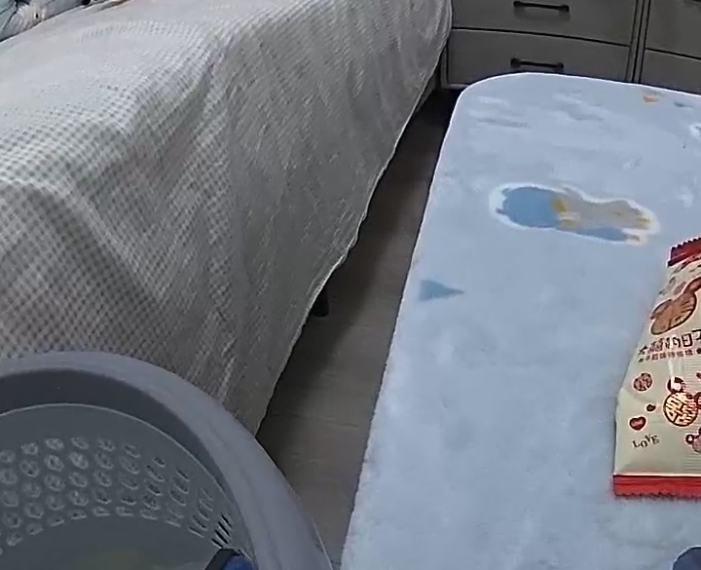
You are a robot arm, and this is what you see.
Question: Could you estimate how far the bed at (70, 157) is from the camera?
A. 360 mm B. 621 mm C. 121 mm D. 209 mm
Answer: A

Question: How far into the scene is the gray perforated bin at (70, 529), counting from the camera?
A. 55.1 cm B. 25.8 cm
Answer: B

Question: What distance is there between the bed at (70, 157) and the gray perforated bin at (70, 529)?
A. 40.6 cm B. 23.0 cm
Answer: B

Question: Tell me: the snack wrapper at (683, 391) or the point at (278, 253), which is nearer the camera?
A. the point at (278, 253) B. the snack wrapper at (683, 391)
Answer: B

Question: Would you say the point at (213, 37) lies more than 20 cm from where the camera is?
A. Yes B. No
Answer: A

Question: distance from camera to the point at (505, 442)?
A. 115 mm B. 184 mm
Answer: B

